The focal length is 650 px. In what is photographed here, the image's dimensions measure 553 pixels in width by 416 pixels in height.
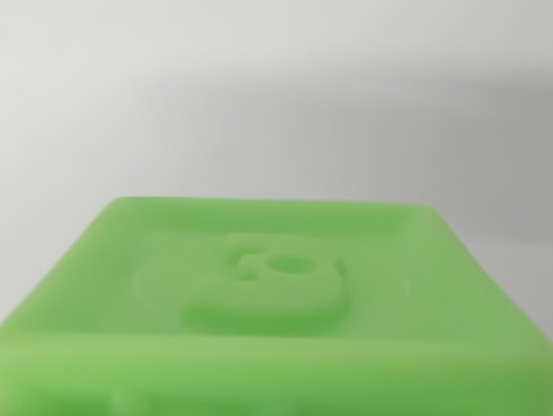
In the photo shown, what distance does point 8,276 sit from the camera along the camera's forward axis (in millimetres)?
253

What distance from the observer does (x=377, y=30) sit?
229 mm

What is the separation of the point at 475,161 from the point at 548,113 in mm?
30

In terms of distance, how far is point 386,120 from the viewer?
237 mm

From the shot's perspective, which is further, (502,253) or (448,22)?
(502,253)

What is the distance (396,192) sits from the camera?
242mm

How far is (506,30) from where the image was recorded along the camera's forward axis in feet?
0.749

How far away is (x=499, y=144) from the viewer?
23.8cm

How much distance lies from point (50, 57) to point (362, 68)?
0.360 feet

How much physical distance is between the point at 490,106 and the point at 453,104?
0.52 inches

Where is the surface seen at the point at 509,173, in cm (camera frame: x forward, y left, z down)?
(24.1, -8.6, -1.3)

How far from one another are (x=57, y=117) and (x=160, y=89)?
39mm

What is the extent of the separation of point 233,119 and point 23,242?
9.4cm

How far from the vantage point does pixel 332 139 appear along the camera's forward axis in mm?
239

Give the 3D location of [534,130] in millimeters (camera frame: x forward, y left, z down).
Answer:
(237, -93, -28)

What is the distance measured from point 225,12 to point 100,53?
46 millimetres

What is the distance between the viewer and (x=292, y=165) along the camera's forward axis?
9.50 inches

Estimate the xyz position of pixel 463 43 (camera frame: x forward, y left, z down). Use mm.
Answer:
(230, -65, -57)

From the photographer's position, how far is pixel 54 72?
23.4cm

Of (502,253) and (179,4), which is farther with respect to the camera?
(502,253)
